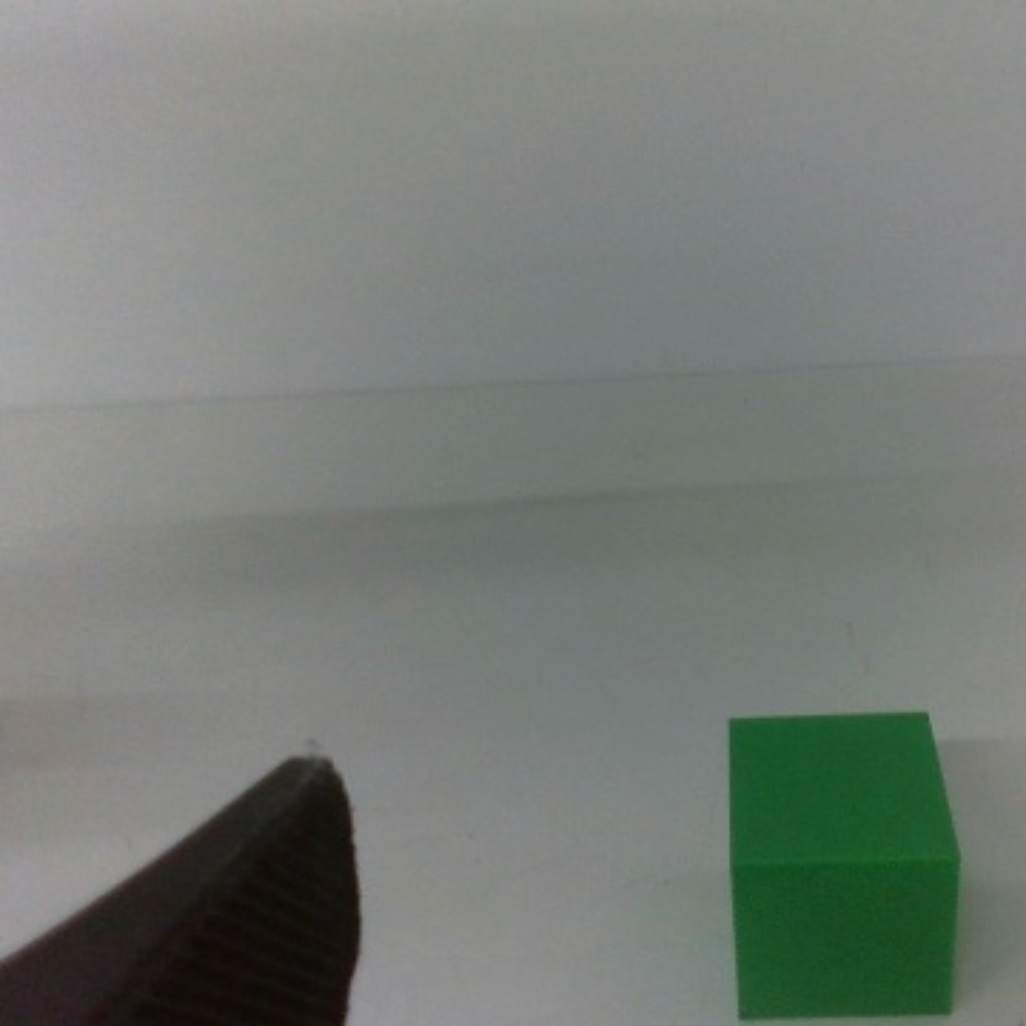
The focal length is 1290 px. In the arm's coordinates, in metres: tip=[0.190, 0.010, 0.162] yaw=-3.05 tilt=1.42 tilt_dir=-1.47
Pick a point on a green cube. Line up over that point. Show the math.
Green cube: at (839, 862)
Going straight down, the gripper lands: below the picture
Error right in the picture ≈ 0.026 m
Error up in the picture ≈ 0.124 m
Picture right, in the arm's axes = (cos(yaw), sin(yaw)) = (cos(-3.05), sin(-3.05)) = (-0.996, -0.091)
Picture up, in the arm's axes = (-sin(yaw), cos(yaw)) = (0.091, -0.996)
Move = error right × picture right + error up × picture up = 0.026 × (-0.996, -0.091) + 0.124 × (0.091, -0.996) = (-0.015, -0.126) m
Target = tip + move = (0.190, 0.010) + (-0.015, -0.126) = (0.175, -0.116) m
Length of the move = √((-0.015)² + (-0.126)²) = 0.127 m
Lined up before the move (within 0.02 m)? 0.127 ≥ 0.02, so no
